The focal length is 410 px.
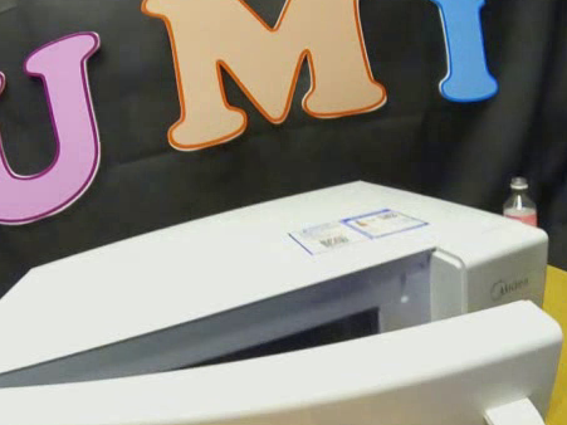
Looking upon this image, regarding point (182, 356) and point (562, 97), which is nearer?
point (182, 356)

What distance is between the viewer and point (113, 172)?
1.765ft

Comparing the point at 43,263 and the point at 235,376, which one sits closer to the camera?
the point at 235,376

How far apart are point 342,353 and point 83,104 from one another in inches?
21.38

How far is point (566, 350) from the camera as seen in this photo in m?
0.36

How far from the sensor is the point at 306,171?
60.2 centimetres

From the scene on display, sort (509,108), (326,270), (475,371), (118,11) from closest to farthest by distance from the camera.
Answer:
(475,371)
(326,270)
(118,11)
(509,108)

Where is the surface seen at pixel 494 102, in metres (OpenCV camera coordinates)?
(0.378, -0.252, 0.655)

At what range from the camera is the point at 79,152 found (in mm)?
520

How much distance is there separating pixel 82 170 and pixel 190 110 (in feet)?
0.59

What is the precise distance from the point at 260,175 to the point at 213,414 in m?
0.49

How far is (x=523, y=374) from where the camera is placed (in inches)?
4.68

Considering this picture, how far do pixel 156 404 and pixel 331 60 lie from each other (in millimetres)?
579

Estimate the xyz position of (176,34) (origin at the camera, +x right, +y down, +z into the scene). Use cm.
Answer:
(-16.0, -29.6, 51.7)

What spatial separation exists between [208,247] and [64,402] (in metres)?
0.16

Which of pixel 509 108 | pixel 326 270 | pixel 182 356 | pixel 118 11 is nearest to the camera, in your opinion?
pixel 182 356

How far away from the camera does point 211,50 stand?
53.5 cm

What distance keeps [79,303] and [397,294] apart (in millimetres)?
184

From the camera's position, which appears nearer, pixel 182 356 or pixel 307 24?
pixel 182 356

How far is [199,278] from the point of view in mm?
215

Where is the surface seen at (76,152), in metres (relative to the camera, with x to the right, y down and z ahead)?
(-0.297, -0.109, 0.519)

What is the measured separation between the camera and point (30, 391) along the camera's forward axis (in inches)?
5.08

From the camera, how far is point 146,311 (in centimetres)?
18.5
